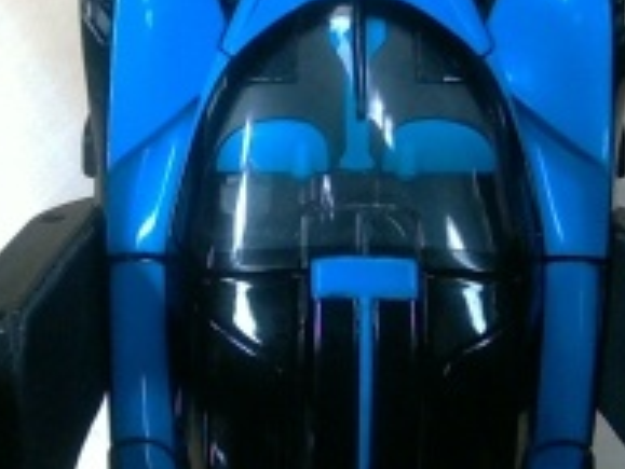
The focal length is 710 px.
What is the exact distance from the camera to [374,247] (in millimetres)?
73

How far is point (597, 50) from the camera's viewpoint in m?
0.078

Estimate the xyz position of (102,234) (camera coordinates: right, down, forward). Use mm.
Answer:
(-24, 0, 79)

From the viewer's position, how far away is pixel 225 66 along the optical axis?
7.6 centimetres

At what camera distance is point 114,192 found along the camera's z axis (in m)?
0.076

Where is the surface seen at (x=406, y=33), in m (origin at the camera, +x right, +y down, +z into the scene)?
(0.010, -0.022, 0.077)

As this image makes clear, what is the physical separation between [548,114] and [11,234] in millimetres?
94

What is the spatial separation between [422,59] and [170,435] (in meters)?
0.049

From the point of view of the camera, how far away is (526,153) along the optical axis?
78mm

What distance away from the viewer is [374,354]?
70mm

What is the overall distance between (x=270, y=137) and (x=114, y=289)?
24 millimetres

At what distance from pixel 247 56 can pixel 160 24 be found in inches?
0.41

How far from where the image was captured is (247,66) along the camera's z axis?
76mm

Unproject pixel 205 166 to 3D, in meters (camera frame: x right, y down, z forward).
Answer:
(-0.012, -0.007, 0.076)

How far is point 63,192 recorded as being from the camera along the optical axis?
126mm

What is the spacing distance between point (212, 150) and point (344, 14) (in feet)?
0.068

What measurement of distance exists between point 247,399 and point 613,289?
4.3cm

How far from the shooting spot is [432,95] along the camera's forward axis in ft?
0.251
